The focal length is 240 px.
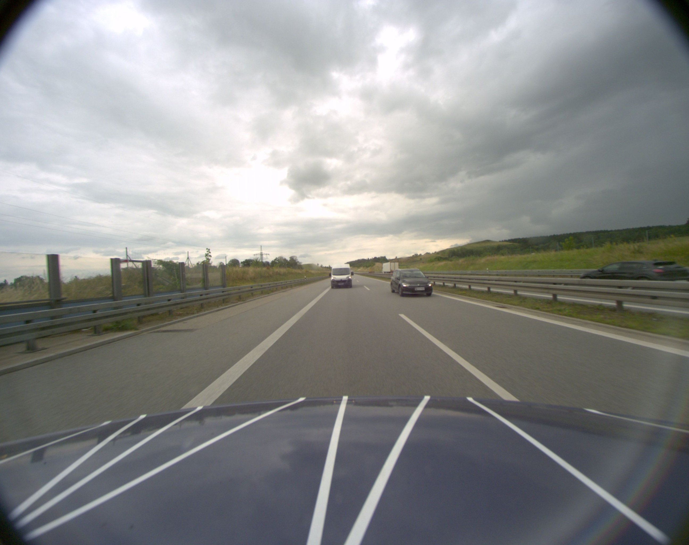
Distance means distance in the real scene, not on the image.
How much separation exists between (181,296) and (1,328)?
17.1 feet

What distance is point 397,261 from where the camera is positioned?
2752 inches

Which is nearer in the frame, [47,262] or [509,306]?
[47,262]

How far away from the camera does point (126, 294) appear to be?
36.7 feet

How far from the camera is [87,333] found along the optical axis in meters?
5.91

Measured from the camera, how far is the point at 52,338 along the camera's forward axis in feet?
17.2

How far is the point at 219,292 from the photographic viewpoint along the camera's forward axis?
41.0ft

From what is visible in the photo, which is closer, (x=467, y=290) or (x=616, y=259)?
(x=467, y=290)

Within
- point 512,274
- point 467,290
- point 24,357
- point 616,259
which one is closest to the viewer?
point 24,357

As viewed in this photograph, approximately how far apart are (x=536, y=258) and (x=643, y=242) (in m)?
11.3

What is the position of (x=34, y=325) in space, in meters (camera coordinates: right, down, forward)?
(-6.59, 1.06, 5.12)

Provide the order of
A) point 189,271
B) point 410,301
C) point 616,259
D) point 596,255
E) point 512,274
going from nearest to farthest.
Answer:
point 410,301 < point 189,271 < point 616,259 < point 596,255 < point 512,274

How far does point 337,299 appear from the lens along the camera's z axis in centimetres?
1460

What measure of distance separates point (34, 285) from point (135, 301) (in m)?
6.10

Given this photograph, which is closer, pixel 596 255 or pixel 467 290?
pixel 467 290

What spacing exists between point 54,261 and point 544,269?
38.9 metres

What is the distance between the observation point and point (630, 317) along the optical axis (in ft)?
21.4

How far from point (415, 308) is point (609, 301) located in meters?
5.68

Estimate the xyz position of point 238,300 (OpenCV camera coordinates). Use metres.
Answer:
(-6.77, 1.58, 15.24)

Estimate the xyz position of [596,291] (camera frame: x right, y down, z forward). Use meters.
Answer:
(7.65, 0.51, 7.38)

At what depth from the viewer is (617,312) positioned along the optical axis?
7.40m

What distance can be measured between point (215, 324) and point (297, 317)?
9.21 ft

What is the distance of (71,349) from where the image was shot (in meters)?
5.66
